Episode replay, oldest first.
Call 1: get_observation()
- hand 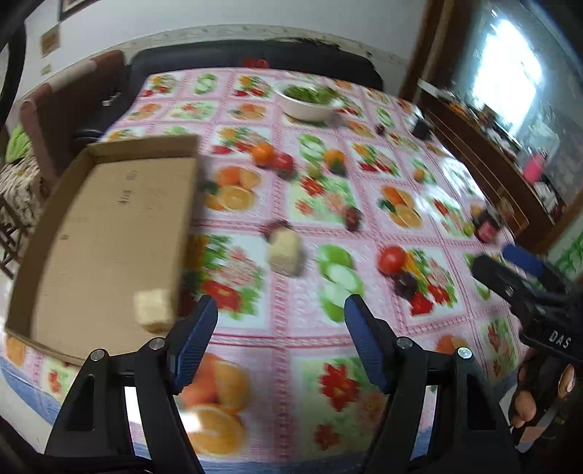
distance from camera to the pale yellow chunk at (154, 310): 143 mm.
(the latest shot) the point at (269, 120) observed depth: 400 mm.
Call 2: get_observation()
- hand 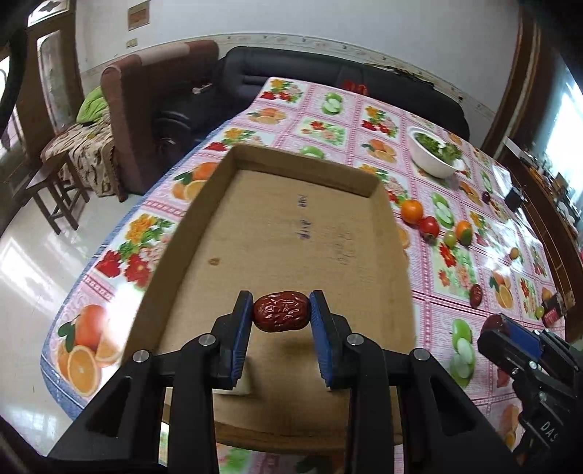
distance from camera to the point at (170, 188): 263 mm.
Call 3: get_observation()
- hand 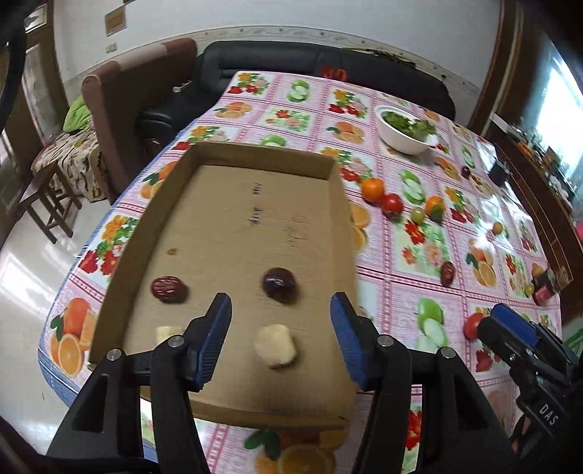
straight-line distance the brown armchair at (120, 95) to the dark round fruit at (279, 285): 1331 mm.
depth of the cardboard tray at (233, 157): 295 mm.
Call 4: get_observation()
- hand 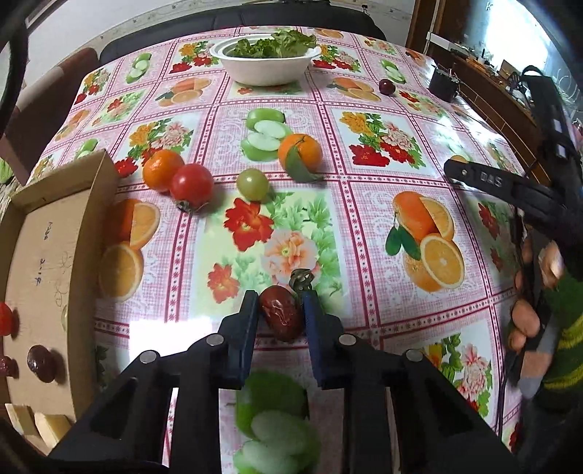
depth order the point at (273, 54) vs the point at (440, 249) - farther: The point at (273, 54).
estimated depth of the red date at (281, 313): 111 mm.
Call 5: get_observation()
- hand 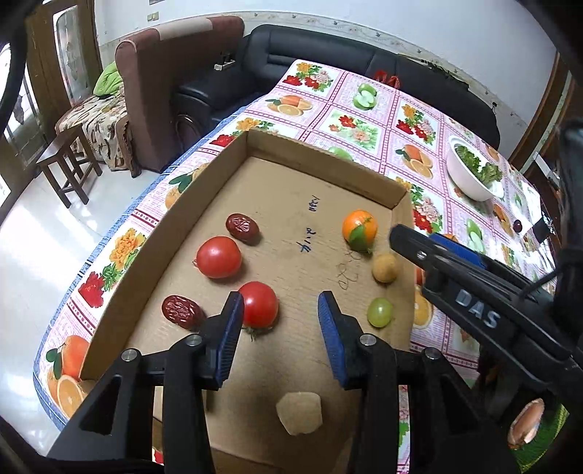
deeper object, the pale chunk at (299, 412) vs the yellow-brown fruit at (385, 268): The yellow-brown fruit.
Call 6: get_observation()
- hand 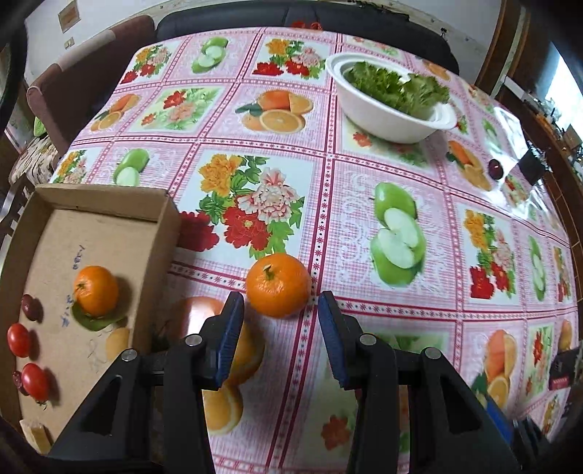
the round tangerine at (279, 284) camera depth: 109 mm.
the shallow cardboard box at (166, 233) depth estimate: 125 mm.
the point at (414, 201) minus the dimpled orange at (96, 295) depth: 67 mm.
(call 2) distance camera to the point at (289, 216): 253 mm.
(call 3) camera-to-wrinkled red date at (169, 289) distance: 177 mm.
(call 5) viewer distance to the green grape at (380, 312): 163 mm.
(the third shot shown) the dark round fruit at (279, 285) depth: 183 mm.
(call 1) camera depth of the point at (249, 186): 281 mm.
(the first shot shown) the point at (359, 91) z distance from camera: 534 mm.
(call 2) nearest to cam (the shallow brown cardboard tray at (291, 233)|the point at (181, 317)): The point at (181, 317).
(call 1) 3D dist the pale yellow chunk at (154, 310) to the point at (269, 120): 393 mm.
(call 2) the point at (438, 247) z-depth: 260 mm.
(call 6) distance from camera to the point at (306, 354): 119 mm.
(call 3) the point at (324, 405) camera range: 145 mm.
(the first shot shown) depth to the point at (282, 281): 209 mm.
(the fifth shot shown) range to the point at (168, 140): 1168 mm.
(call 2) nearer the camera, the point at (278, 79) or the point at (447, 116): The point at (278, 79).
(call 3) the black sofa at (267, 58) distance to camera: 1111 mm.
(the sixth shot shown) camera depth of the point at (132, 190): 123 mm.
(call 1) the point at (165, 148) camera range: 281 mm.
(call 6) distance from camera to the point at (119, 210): 143 mm.
